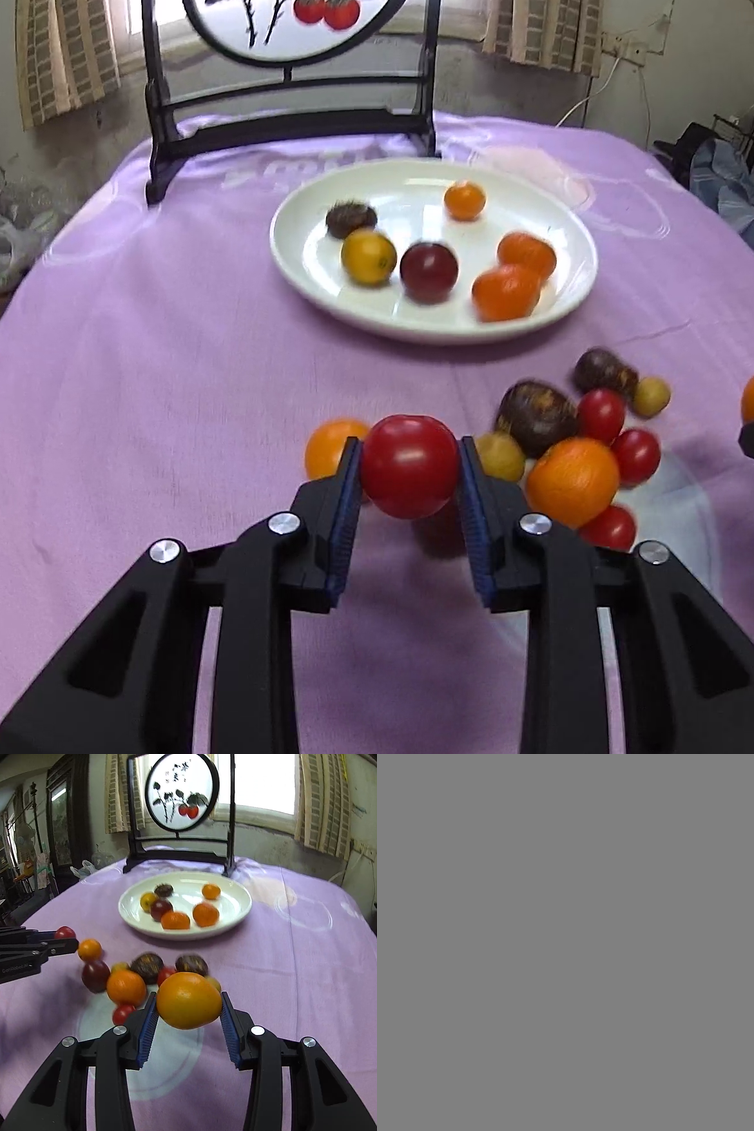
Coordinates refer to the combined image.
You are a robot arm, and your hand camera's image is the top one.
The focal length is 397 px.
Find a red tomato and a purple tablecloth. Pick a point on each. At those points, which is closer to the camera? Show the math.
Red tomato: at (409, 466), depth ≈ 9.9 cm
Purple tablecloth: at (157, 380), depth ≈ 21.2 cm
Depths: 9.9 < 21.2
Closer: red tomato
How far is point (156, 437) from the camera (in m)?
0.188
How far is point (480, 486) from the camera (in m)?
0.090
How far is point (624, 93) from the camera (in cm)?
93.9
